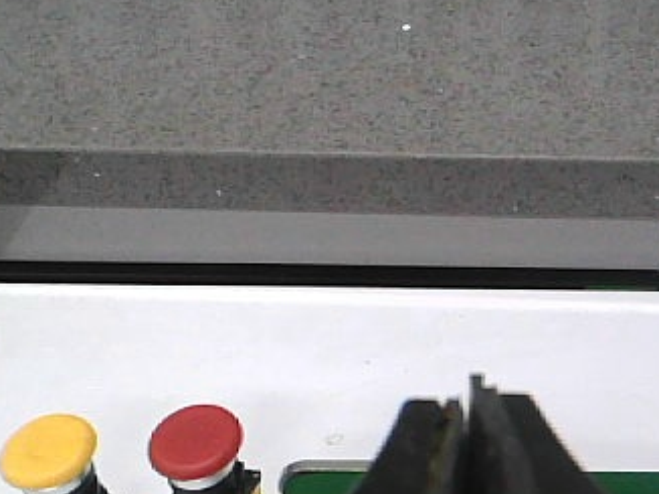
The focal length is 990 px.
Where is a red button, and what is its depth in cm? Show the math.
Position in the image: (197, 440)
Edge pixels: (150, 443), (241, 443)
Size in the image = 241 - 150 = 91 px
True size: about 3.8 cm
Distance = focal length * true size / size in the image = 990 * 3.8 / 91 = 41.3 cm
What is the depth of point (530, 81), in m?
0.60
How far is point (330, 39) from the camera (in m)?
0.64
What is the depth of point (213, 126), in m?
0.56
